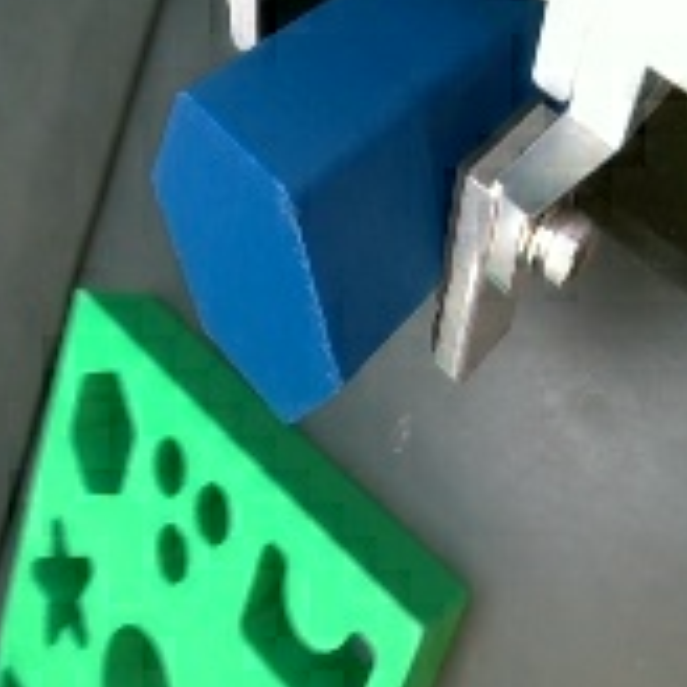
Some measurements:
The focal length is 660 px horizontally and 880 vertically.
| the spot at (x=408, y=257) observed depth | 12.4 centimetres. |
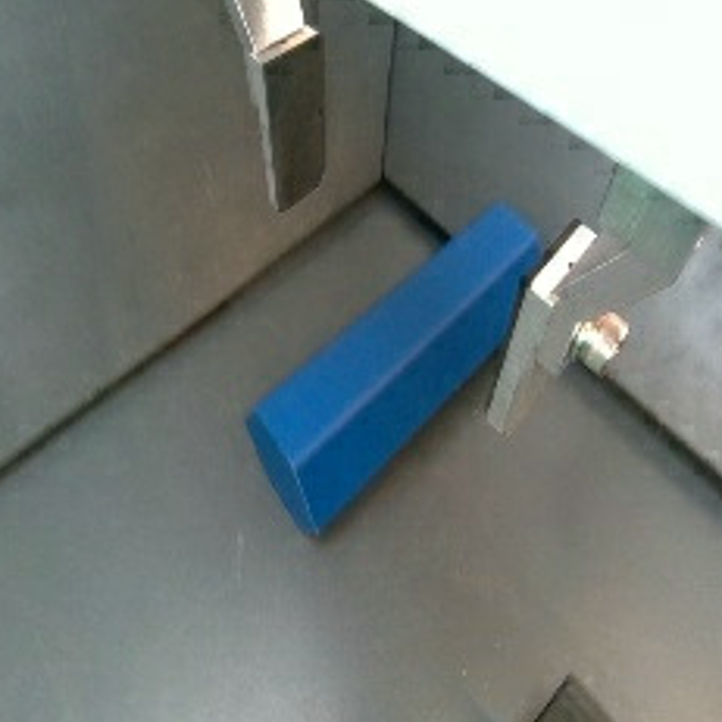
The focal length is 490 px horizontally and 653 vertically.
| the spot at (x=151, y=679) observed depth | 18.3 centimetres. |
